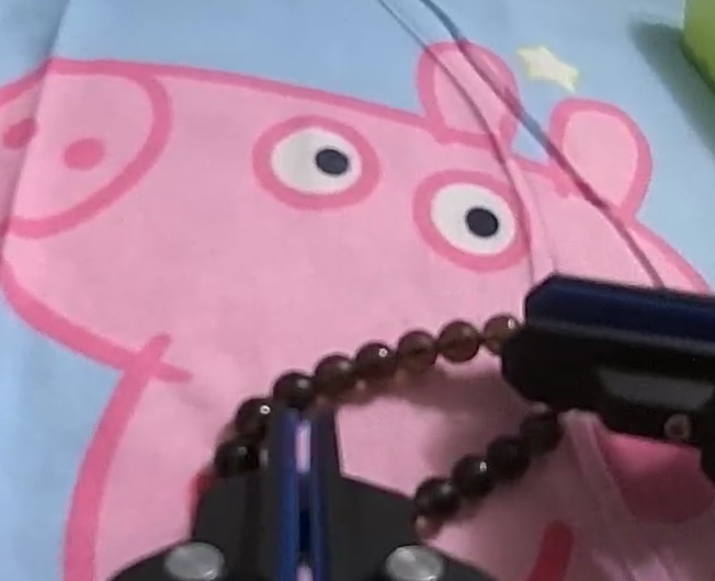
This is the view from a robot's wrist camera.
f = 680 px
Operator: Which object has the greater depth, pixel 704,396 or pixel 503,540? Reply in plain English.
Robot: Pixel 503,540 is more distant.
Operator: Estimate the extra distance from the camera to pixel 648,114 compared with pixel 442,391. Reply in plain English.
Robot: 0.085 m.
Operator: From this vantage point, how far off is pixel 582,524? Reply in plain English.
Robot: Around 0.132 m.
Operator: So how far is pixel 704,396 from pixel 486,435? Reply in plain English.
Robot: 0.049 m
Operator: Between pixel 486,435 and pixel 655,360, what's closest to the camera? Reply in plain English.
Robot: It's pixel 655,360.
